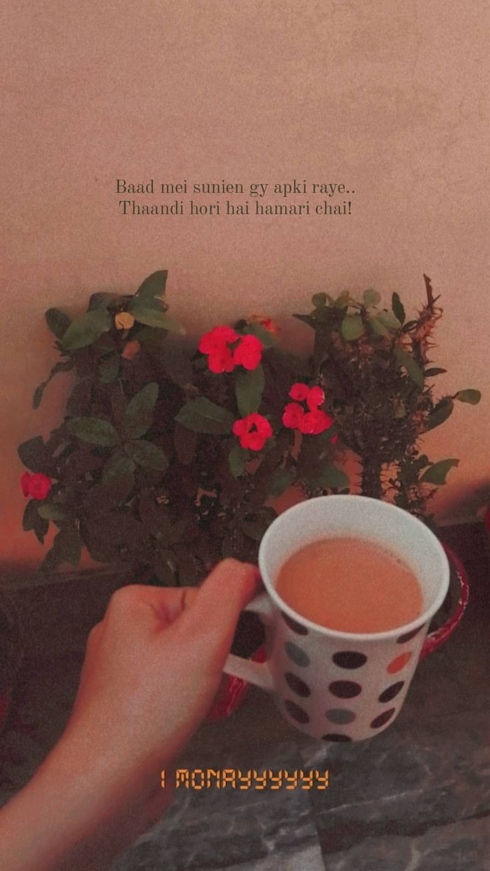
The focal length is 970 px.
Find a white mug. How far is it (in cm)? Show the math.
Pixel: (333, 658)
Endpoints: (317, 738), (368, 497)
Apparent size = sqrt((368 - 317)^2 + (738 - 497)^2) = 246 px
True size ≈ 10.8 cm
Distance = focal length * true size / apparent size = 970 * 10.8 / 246 = 42.6 cm
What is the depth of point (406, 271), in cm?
57.9
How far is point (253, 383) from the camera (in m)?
0.541
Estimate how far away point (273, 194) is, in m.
0.523
